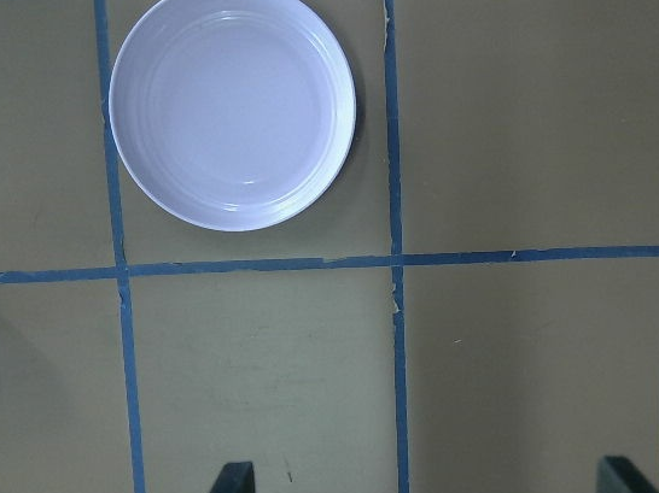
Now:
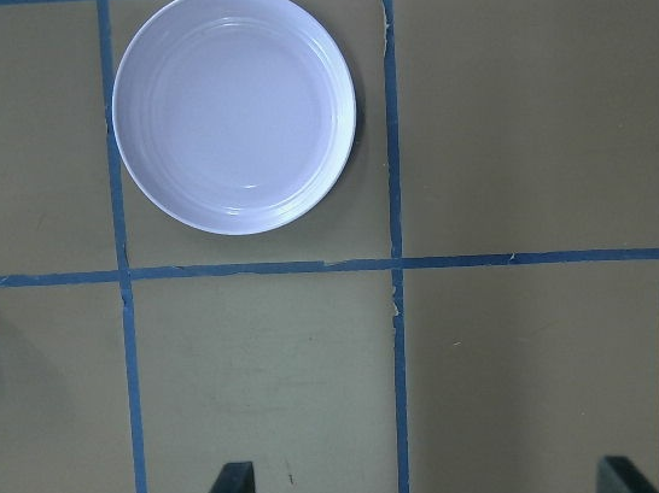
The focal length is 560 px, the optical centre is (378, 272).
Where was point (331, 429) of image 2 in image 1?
[330, 427]
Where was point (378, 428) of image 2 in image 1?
[377, 426]
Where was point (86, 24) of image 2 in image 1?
[82, 18]
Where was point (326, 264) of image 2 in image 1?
[325, 261]
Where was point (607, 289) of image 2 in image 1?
[609, 287]
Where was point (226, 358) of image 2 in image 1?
[224, 356]
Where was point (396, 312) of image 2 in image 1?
[396, 310]
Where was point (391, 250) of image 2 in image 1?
[391, 246]
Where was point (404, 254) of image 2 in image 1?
[405, 251]
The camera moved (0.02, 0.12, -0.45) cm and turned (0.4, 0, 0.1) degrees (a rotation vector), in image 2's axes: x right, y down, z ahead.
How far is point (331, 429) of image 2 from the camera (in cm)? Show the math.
Same point in image 1: (330, 427)
Lens distortion: small
Corrected for the turn = (330, 427) rotated by (-0.4, 0, -0.1) degrees = (330, 431)
Parallax in y = 431 − 429 = 2 px, too small to triangulate
Estimated depth ≈ 51.1 cm
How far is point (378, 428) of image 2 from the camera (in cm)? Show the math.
Same point in image 1: (377, 426)
Lens distortion: small
Corrected for the turn = (377, 426) rotated by (-0.4, 0, -0.1) degrees = (377, 430)
Parallax in y = 430 − 428 = 2 px, too small to triangulate
Estimated depth ≈ 51.1 cm
